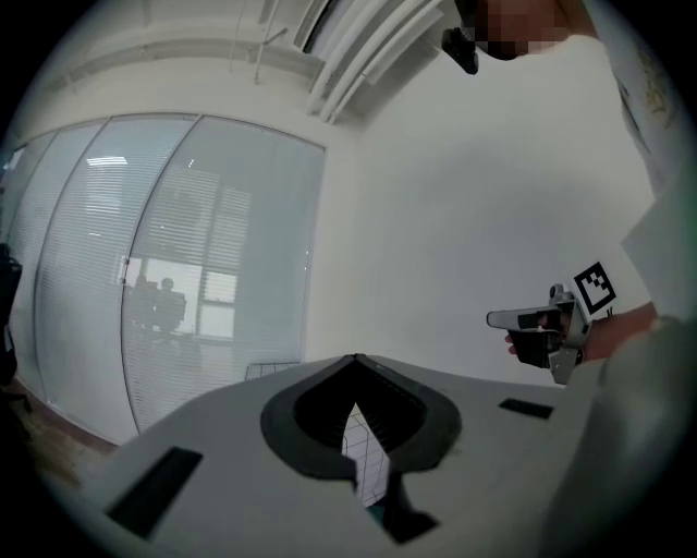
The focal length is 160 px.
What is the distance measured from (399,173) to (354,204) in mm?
452

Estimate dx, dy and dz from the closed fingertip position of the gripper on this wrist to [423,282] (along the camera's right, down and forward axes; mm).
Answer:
(277, -31, 504)

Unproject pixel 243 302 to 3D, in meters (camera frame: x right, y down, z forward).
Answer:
(-0.553, 0.131, 0.754)

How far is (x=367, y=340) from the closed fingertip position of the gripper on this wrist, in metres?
0.79

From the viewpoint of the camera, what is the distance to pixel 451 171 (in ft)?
1.76

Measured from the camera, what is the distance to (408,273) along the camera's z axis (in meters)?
0.68

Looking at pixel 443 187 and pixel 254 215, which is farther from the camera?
pixel 254 215

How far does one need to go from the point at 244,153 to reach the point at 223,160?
5.76 inches

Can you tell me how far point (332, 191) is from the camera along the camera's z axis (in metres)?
1.11

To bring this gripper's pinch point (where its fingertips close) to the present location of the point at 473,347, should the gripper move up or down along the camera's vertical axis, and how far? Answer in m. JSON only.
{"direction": "down", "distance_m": 0.157}

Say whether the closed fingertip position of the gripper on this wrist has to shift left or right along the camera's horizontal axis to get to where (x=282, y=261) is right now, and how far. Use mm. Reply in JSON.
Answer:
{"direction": "left", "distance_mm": 393}

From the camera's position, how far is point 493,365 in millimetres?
337

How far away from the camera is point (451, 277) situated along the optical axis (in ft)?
1.68

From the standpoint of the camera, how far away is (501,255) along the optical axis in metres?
0.38

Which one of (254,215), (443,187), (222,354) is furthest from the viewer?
(254,215)

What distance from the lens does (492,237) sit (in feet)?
1.32

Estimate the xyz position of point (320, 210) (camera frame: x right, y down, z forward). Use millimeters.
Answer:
(-200, -444, 1044)

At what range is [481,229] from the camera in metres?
0.43

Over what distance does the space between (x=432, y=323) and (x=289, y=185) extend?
43.73 inches

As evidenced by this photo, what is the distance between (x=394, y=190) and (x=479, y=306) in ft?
2.37

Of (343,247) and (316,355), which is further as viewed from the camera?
(343,247)

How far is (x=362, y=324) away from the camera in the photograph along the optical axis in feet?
3.00

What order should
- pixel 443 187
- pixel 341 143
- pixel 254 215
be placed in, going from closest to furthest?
pixel 443 187
pixel 254 215
pixel 341 143

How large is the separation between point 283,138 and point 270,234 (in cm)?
79.3

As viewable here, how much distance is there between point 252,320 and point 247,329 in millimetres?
51

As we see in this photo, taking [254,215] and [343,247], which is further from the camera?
[343,247]

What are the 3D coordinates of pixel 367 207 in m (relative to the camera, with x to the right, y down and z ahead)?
(0.112, -0.463, 1.040)
